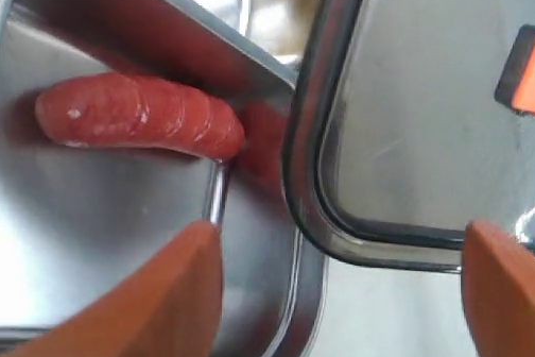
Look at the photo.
The horizontal offset in the image from the tool tip to the sausage seen at (x=109, y=108) is 0.09 m left.
The remaining forward travel before the fingers are even with the sausage seen at (x=109, y=108) is 0.08 m.
